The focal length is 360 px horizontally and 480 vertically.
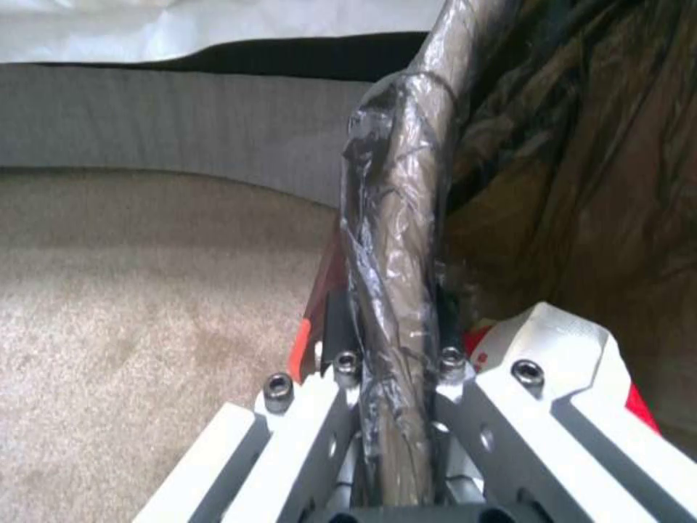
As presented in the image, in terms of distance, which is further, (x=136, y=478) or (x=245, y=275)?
(x=245, y=275)

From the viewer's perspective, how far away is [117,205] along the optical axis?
0.546 meters

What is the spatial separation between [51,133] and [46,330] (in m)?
0.251

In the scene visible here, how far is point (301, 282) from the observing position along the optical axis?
503 mm

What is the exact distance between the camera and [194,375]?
0.426m

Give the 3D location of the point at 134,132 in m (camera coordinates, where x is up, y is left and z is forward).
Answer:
(0.154, 0.334, 0.552)

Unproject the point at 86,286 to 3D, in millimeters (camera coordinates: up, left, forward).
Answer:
(-23, 349, 470)

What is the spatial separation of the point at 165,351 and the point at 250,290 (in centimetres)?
12.0

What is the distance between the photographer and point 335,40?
321mm

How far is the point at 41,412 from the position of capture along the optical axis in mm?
389

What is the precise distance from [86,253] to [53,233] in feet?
0.184

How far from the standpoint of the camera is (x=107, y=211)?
1.759 ft

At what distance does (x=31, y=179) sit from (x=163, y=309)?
302 millimetres

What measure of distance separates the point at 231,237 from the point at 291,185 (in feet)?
0.363

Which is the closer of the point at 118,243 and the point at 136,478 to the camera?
the point at 136,478

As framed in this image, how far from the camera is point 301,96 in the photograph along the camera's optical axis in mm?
474

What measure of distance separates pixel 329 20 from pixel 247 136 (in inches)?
10.58

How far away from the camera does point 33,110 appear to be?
516mm

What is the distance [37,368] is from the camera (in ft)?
1.342

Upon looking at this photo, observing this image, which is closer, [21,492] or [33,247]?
[21,492]

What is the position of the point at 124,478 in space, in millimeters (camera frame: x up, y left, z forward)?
(-171, 236, 372)
